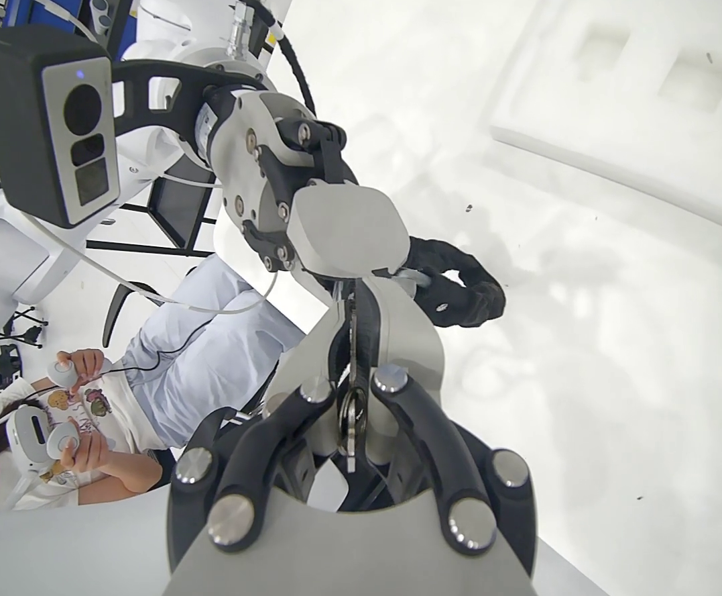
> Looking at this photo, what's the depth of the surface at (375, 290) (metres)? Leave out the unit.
0.108
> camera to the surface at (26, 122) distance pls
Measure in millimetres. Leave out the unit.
97
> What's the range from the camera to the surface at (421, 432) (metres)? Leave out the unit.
0.070
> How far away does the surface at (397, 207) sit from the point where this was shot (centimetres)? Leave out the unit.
45.3
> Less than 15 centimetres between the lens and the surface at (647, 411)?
no
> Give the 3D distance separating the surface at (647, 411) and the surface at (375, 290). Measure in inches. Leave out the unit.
14.8
